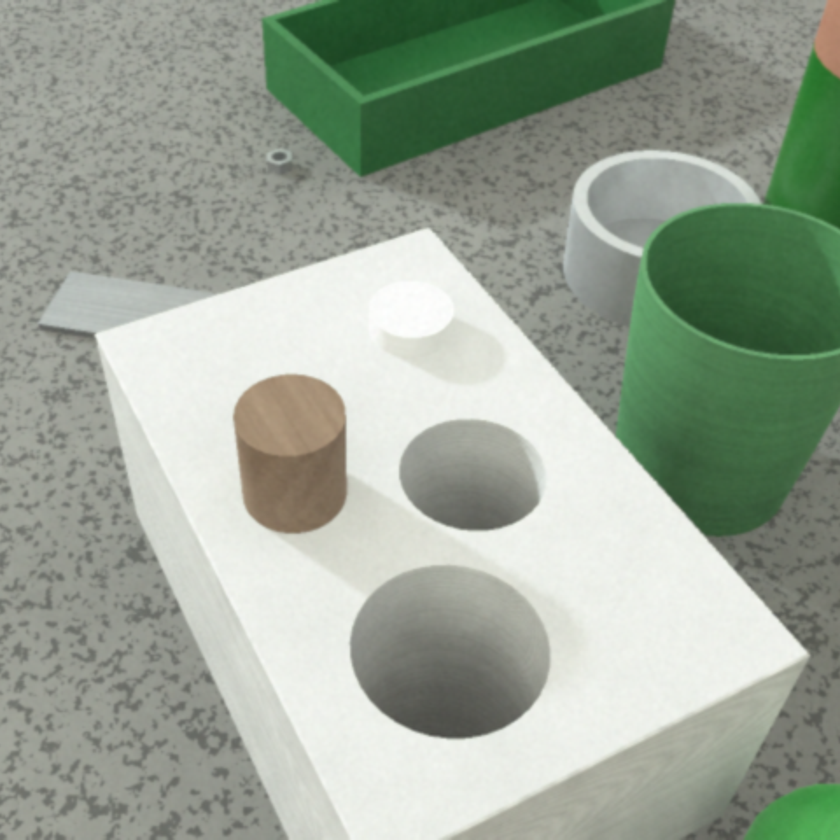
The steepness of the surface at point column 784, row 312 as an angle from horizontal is 86 degrees.
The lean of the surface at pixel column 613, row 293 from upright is 1 degree.
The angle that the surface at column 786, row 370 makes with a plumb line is 2 degrees.
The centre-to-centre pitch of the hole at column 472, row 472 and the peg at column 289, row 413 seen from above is 1.5 inches.
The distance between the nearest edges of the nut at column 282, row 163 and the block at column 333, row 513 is 5.4 inches.
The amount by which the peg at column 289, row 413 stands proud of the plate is 1.0 inches.
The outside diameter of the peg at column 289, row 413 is 0.9 inches.
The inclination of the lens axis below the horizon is 47 degrees.
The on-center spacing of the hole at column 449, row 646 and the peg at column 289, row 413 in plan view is 2.0 inches.
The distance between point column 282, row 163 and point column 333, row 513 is 9.5 inches.
